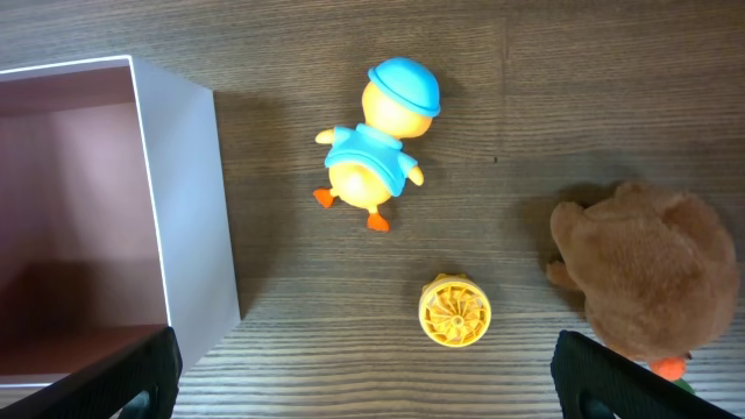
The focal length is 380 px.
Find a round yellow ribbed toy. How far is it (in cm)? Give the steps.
Position in the image: (454, 302)
Edges: (419, 310), (490, 310)
Span in the image = 490 − 419 = 71 px
True span ≈ 5.0 cm
Distance from the camera = focal length × true span / span in the image = 380 × 5.0 / 71 = 26.8 cm
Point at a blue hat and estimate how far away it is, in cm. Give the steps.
Position in the image: (402, 77)
Edges: (379, 64), (439, 102)
Span in the image = √((439 − 379)² + (102 − 64)²) = 71 px
True span ≈ 4.6 cm
Distance from the camera = focal length × true span / span in the image = 380 × 4.6 / 71 = 24.6 cm
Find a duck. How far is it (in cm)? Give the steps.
Position in the image: (370, 168)
Edges: (340, 199), (431, 74)
Span in the image = √((431 − 340)² + (199 − 74)²) = 155 px
True span ≈ 10.1 cm
Distance from the camera = focal length × true span / span in the image = 380 × 10.1 / 155 = 24.8 cm
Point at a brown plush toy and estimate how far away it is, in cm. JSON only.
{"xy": [645, 244], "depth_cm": 20.4}
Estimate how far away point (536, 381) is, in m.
0.295
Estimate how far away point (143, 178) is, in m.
0.306
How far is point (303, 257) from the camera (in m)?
0.303
